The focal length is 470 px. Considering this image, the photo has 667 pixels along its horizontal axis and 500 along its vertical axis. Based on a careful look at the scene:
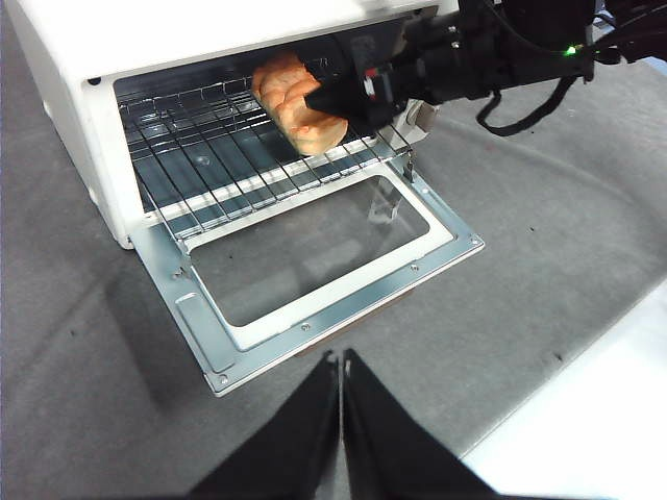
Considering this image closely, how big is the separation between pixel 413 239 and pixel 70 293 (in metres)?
0.331

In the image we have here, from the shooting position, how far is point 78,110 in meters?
0.283

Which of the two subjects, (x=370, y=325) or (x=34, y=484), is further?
(x=370, y=325)

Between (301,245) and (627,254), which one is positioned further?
(627,254)

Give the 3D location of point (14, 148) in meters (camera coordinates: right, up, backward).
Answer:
(-0.333, 0.104, -0.482)

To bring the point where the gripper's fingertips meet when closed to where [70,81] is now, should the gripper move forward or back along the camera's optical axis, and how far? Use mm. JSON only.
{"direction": "forward", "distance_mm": 145}

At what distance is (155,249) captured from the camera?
39.7cm

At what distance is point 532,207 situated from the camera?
0.574 metres

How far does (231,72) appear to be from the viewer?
0.525 meters

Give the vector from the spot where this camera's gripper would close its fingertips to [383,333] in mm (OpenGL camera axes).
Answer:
(38, -48, -317)

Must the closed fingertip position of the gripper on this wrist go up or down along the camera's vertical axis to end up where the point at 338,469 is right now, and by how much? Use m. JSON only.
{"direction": "down", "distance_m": 0.136}

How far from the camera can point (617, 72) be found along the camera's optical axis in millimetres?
805

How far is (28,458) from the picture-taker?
0.330m

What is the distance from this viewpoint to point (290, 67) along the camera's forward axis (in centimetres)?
44.1

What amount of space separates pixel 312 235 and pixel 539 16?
279mm

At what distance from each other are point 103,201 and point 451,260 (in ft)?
1.002

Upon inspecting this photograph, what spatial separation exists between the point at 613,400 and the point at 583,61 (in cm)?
31.0

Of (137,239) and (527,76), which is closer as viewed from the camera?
(527,76)

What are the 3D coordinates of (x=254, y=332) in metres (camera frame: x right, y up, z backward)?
(-0.068, -0.065, -0.373)

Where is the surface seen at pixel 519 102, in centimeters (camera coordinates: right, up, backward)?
(26.3, 21.9, -70.2)

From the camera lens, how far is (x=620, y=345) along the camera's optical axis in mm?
481

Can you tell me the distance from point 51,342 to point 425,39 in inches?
14.74

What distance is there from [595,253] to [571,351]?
0.144 metres

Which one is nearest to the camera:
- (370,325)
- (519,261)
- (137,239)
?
(137,239)

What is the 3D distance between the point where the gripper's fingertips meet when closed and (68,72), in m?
0.249

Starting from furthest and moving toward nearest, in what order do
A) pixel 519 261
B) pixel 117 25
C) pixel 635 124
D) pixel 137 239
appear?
pixel 635 124 > pixel 519 261 > pixel 137 239 > pixel 117 25

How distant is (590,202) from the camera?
599 mm
